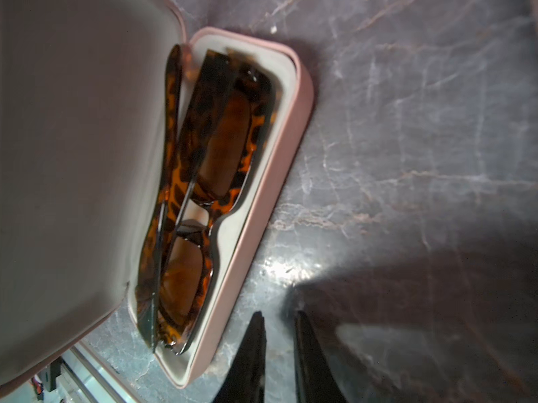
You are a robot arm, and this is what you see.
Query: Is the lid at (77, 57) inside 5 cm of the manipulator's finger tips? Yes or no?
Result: No.
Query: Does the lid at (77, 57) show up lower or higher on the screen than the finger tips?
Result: Higher.
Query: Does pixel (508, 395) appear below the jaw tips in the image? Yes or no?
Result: Yes.
